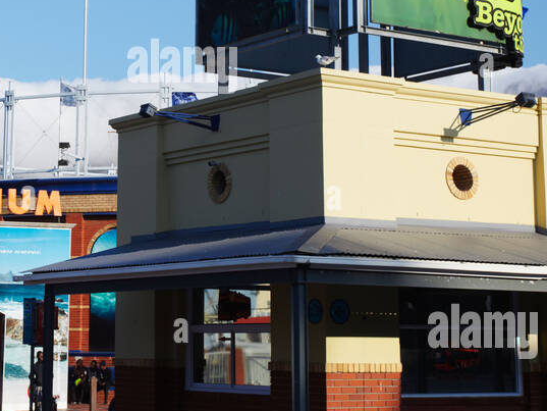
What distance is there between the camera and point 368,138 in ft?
54.8

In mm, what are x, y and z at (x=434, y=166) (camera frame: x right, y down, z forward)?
(2378, -585, 17606)

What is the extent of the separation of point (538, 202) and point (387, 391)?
4221 millimetres

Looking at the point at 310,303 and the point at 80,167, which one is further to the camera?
the point at 80,167

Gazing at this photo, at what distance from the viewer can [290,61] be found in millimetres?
21060

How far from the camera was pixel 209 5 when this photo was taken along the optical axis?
2098 centimetres

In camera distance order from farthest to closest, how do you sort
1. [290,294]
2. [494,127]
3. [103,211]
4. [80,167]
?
[80,167], [103,211], [494,127], [290,294]

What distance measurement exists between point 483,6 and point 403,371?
683cm

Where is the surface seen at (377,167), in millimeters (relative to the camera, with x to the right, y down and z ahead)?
(1468, -543, 16783)

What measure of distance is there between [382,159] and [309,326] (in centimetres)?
262

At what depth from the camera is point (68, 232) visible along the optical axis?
131 feet

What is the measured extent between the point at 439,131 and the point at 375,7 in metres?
2.62

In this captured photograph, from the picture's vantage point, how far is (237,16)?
20350 millimetres

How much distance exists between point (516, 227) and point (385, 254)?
179 inches

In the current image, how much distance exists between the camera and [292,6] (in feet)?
62.7

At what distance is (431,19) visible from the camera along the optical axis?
19.6 metres

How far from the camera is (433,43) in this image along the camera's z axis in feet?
64.9

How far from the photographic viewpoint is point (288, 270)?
13875 mm

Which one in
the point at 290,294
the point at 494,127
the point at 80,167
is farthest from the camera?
the point at 80,167

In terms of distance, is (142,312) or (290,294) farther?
(142,312)

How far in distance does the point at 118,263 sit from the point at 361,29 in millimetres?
5598

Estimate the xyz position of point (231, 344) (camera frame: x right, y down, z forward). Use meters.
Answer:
(-0.66, 2.14, 18.35)
